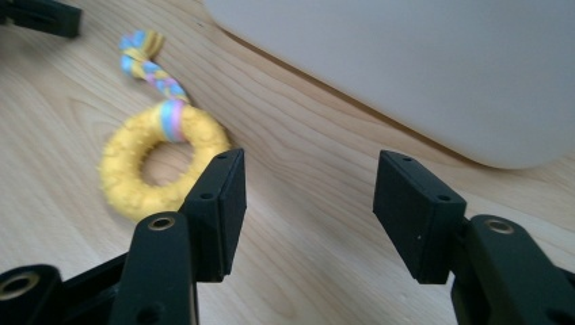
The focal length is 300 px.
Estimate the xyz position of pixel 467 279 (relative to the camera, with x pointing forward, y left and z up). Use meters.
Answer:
(0.068, -0.042, -0.027)

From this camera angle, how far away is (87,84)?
0.208 m

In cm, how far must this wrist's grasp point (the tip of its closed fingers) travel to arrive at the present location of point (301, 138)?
6.7

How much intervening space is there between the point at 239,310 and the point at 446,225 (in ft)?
0.334

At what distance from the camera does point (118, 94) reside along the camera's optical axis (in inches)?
7.97

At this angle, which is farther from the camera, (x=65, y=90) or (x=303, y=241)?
(x=65, y=90)

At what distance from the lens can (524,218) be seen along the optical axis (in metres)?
0.146

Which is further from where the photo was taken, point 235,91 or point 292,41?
point 235,91

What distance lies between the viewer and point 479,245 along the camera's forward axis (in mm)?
64

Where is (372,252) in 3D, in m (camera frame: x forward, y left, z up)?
(0.143, -0.042, -0.044)

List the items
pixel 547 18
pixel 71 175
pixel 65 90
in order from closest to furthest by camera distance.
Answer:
pixel 547 18 → pixel 71 175 → pixel 65 90

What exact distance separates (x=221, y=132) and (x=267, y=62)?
74 mm

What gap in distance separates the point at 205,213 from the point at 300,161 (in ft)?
0.333

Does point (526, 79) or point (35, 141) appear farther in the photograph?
point (35, 141)

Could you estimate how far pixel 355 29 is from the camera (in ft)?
0.423

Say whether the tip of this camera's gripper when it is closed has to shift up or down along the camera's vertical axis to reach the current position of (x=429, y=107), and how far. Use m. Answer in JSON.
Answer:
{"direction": "up", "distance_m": 0.032}

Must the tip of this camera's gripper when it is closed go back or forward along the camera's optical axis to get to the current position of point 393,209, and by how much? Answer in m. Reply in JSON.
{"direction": "back", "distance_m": 0.021}

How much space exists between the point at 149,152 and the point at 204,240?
0.123 meters

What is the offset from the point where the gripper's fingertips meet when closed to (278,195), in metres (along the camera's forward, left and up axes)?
(0.048, 0.013, -0.012)

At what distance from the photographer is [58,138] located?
187 mm

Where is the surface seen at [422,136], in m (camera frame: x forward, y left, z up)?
(0.172, -0.079, 0.015)

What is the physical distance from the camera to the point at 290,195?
0.160m

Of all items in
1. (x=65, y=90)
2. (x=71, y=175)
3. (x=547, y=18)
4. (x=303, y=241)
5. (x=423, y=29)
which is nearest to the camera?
(x=547, y=18)

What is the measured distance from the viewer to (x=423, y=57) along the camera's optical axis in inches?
4.68

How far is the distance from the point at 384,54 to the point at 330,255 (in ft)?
0.318

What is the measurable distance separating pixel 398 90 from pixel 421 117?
19mm

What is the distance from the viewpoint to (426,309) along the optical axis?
0.429 ft
